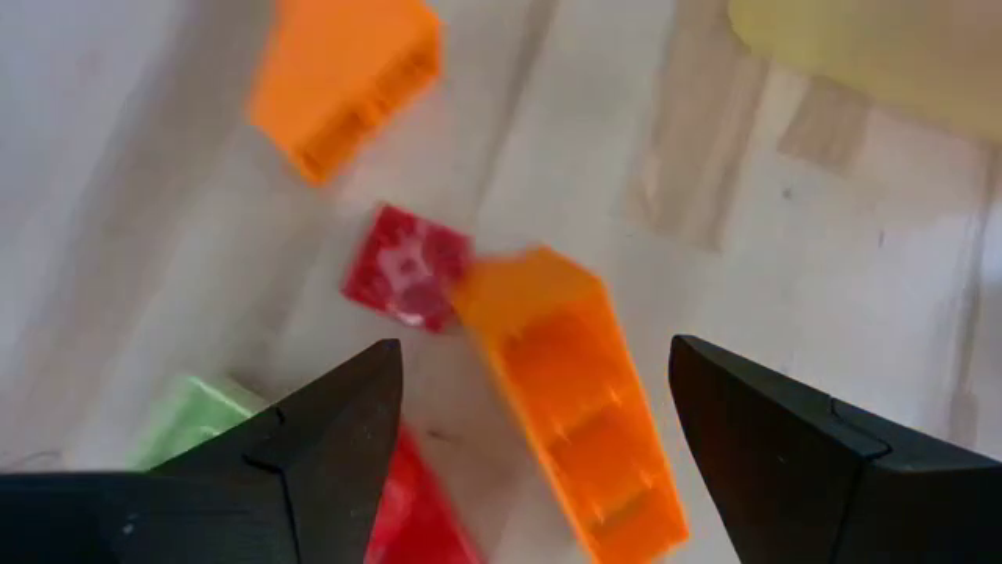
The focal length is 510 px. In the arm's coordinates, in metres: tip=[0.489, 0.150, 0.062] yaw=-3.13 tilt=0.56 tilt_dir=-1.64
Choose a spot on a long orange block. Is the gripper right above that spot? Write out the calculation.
Long orange block: at (572, 400)
Where the gripper would land: (538, 368)
Gap right in the picture ≈ 0.008 m
Gap up in the picture ≈ -0.008 m
Picture right, in the arm's axes = (cos(yaw), sin(yaw)) = (cos(-3.13), sin(-3.13)) = (-1.000, -0.012)
Picture up, in the arm's axes = (-sin(yaw), cos(yaw)) = (0.012, -1.000)
Move = gap right * picture right + gap up * picture up = 0.008 * (-1.000, -0.012) + (-0.008) * (0.012, -1.000) = (-0.008, 0.008) m
New position = tip + move = (0.489, 0.150) + (-0.008, 0.008) = (0.481, 0.158) m
Length of the move = sqrt((-0.008)^2 + 0.008^2) = 0.011 m
Lined up (within 0.02 m)? 0.011 < 0.02, so yes
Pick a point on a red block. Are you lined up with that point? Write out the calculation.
Red block: at (410, 265)
Where the gripper would land: (538, 368)
Gap right in the picture ≈ -0.036 m
Gap up in the picture ≈ 0.030 m
Picture right, in the arm's axes = (cos(yaw), sin(yaw)) = (cos(-3.13), sin(-3.13)) = (-1.000, -0.012)
Picture up, in the arm's axes = (-sin(yaw), cos(yaw)) = (0.012, -1.000)
Move = gap right * picture right + gap up * picture up = -0.036 * (-1.000, -0.012) + 0.030 * (0.012, -1.000) = (0.036, -0.030) m
New position = tip + move = (0.489, 0.150) + (0.036, -0.030) = (0.525, 0.120) m
Length of the move = sqrt(0.036^2 + (-0.030)^2) = 0.047 m
Lined up (within 0.02 m)? 0.047 >= 0.02, so no
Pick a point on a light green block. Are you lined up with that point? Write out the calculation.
Light green block: at (198, 423)
Where the gripper would land: (538, 368)
Gap right in the picture ≈ -0.091 m
Gap up in the picture ≈ -0.016 m
Picture right, in the arm's axes = (cos(yaw), sin(yaw)) = (cos(-3.13), sin(-3.13)) = (-1.000, -0.012)
Picture up, in the arm's axes = (-sin(yaw), cos(yaw)) = (0.012, -1.000)
Move = gap right * picture right + gap up * picture up = -0.091 * (-1.000, -0.012) + (-0.016) * (0.012, -1.000) = (0.091, 0.017) m
New position = tip + move = (0.489, 0.150) + (0.091, 0.017) = (0.580, 0.167) m
Length of the move = sqrt(0.091^2 + 0.017^2) = 0.093 m
Lined up (within 0.02 m)? 0.093 >= 0.02, so no
